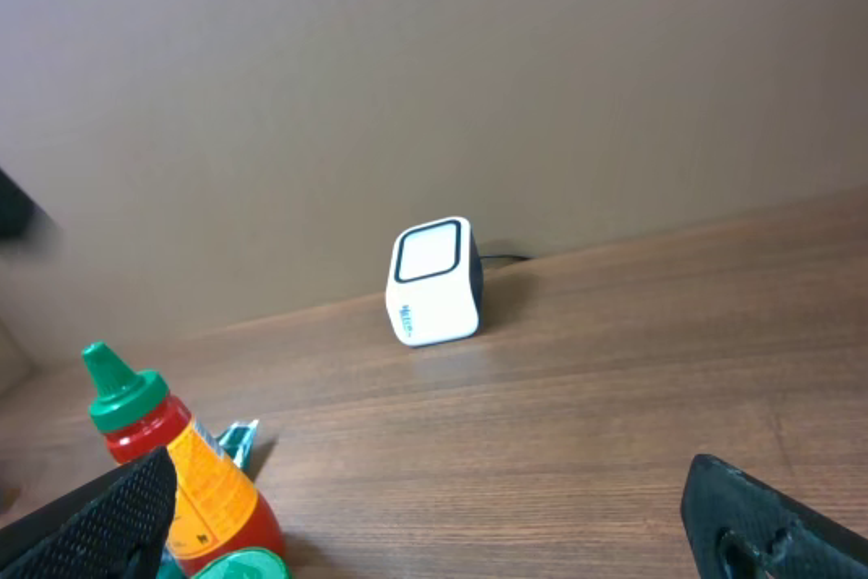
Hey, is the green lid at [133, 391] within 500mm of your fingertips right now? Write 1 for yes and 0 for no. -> 1
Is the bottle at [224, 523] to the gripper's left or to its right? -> left
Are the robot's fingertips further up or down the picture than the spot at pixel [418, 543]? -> up
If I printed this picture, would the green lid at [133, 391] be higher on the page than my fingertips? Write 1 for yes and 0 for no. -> 1
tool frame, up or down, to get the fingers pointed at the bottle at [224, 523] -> down
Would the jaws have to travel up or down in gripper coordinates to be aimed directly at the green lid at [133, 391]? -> down
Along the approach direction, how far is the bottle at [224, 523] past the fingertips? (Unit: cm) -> 15.0
